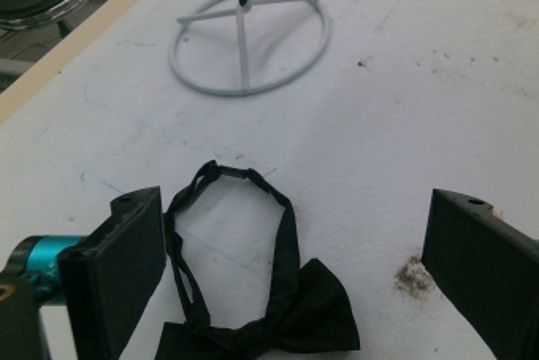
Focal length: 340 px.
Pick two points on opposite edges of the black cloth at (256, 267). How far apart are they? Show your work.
Actual size ≈ 10.0 cm
Edges: (256, 172), (256, 357)
Size in the image = 357 - 172 = 185 px
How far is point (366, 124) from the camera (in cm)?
22.0
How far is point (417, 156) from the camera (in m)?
0.203
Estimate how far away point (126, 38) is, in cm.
31.5
